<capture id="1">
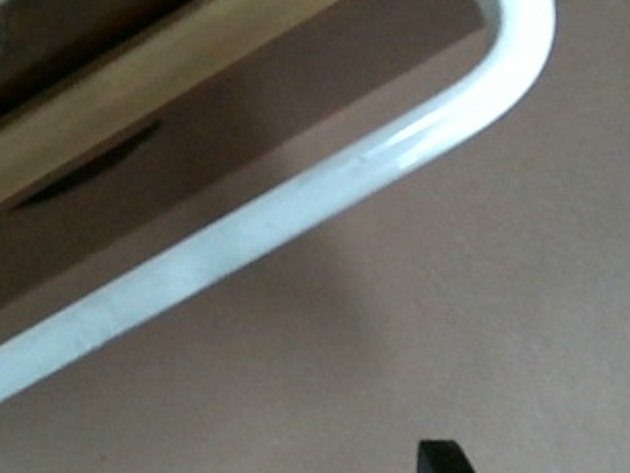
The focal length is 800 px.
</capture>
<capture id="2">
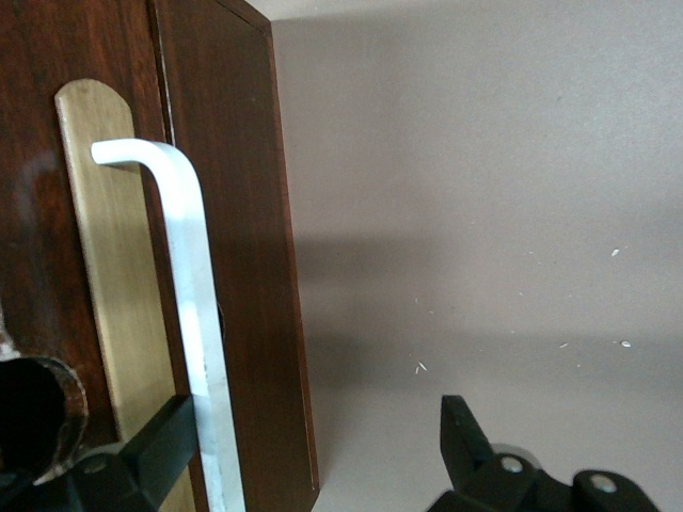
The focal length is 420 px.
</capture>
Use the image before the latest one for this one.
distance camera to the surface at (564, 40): 10 in
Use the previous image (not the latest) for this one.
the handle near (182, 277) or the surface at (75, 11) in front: the surface at (75, 11)
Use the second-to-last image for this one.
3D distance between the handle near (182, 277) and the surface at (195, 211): 6 in
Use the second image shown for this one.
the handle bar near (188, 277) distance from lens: 5 in
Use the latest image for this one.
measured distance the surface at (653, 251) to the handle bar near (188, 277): 9 in
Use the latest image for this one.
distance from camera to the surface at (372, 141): 10 in
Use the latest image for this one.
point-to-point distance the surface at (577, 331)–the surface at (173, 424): 9 in
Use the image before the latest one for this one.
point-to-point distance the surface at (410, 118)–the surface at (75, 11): 2 in
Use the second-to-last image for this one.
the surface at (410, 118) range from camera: 4 in
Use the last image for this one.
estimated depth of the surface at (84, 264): 5 in
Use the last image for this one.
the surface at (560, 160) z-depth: 9 in
